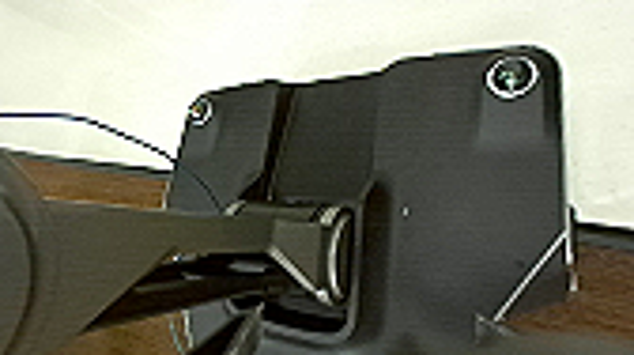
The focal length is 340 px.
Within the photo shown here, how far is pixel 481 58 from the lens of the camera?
44.7 centimetres

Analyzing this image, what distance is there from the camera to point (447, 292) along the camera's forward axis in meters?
0.404

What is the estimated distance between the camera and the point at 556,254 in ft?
1.207

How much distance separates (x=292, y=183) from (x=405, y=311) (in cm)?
26.6

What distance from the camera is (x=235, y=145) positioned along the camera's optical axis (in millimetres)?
615

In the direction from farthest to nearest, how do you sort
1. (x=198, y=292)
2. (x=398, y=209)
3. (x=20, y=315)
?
(x=398, y=209), (x=198, y=292), (x=20, y=315)

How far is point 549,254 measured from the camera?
1.202 ft

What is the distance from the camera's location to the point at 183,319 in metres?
0.653

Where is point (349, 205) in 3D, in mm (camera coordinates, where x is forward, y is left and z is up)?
(450, -43, -39)

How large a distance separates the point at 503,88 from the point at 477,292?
0.251m

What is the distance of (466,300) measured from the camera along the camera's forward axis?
1.294 feet

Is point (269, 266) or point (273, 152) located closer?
point (269, 266)

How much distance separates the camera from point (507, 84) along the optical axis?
1.393 ft

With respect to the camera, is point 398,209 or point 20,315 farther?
point 398,209

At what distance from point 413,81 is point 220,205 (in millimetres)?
372

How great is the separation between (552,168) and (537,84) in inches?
4.10

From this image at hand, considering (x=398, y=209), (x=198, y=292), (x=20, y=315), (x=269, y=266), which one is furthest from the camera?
(x=398, y=209)

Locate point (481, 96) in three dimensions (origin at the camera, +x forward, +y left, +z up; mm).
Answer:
(438, -212, 103)

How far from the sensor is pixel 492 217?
40.5 cm

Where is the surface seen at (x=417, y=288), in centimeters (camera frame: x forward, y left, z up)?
(41.6, -12.3, -13.7)

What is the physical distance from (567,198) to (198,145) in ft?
1.928

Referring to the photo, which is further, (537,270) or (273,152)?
(273,152)

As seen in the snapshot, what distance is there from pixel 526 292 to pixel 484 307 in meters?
0.047
